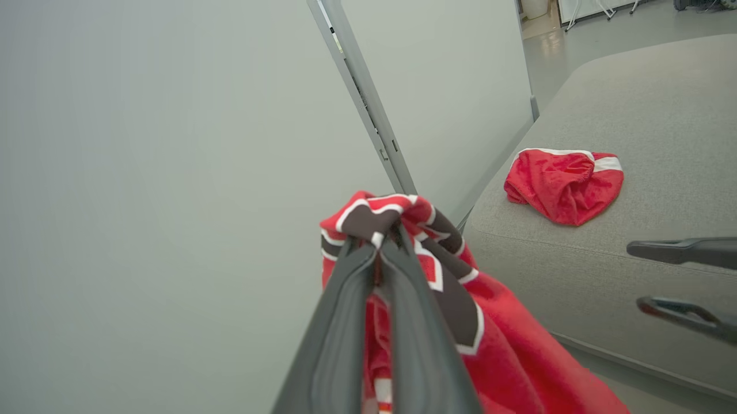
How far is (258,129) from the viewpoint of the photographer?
0.55 m

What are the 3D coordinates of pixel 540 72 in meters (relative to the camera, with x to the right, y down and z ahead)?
(1.510, -1.107, 2.432)

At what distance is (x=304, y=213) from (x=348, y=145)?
0.20 m

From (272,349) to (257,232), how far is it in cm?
26.7

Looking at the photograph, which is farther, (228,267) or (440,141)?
(440,141)

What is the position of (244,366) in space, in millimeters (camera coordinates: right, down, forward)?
(-257, 352, 567)

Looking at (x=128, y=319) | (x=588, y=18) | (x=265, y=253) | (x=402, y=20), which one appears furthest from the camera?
(x=588, y=18)

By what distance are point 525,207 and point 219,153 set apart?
1.951 ft

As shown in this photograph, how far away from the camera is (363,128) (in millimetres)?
727

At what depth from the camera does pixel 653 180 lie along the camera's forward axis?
0.46 meters

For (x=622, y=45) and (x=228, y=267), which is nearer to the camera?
(x=228, y=267)

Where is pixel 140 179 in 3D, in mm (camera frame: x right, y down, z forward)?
(-362, -28, 432)

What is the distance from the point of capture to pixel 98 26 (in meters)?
0.37

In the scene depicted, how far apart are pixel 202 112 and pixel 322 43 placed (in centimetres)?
30.9

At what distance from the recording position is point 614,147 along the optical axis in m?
0.57

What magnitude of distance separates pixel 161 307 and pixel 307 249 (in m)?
0.29

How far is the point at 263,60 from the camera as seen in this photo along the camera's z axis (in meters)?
0.54

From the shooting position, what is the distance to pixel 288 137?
1.949 feet

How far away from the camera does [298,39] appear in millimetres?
586

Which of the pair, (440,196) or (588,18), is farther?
(588,18)

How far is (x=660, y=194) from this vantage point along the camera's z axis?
0.43m

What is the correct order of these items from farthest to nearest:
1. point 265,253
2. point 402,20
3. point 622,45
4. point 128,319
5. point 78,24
point 622,45, point 402,20, point 265,253, point 128,319, point 78,24

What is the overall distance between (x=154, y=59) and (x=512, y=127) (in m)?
1.30
